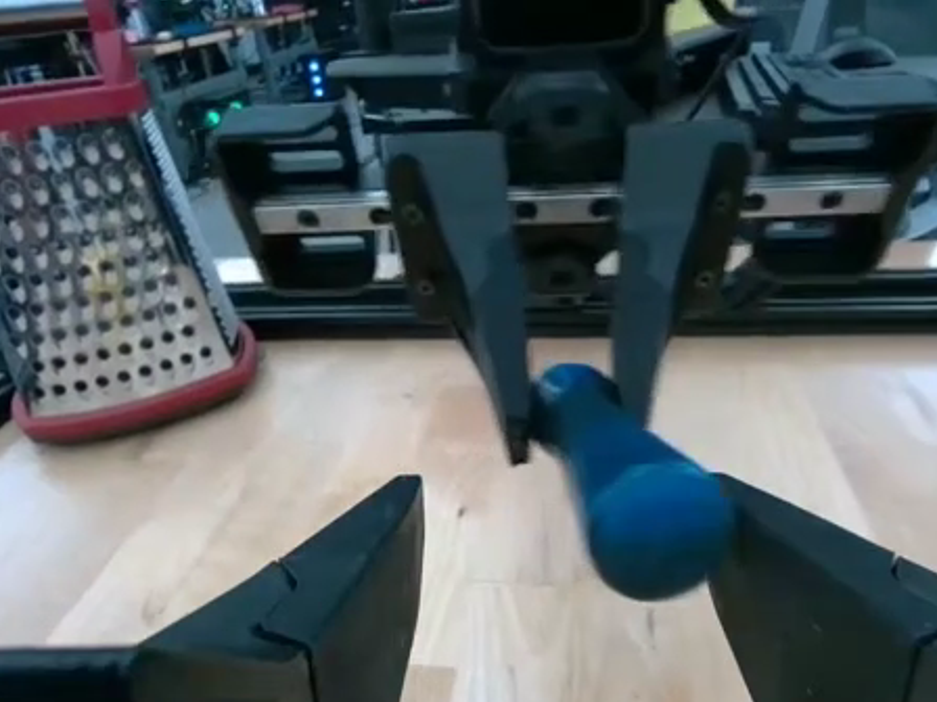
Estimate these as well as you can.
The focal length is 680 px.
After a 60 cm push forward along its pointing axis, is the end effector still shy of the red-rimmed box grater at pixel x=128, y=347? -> No.
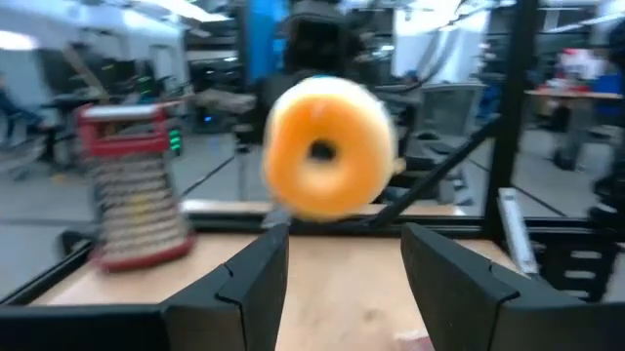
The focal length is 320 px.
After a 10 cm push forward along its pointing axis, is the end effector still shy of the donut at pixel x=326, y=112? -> No.
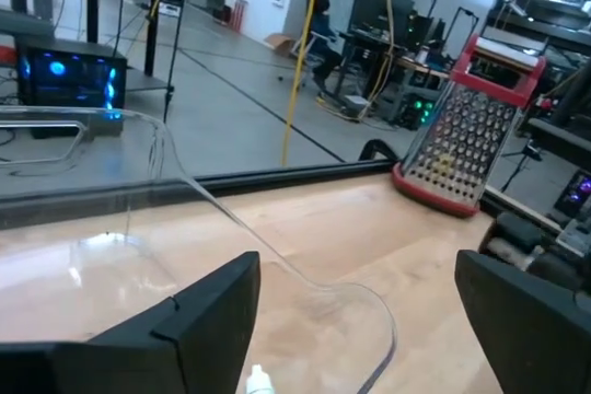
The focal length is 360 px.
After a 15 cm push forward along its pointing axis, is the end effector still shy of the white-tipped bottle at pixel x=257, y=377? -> No.
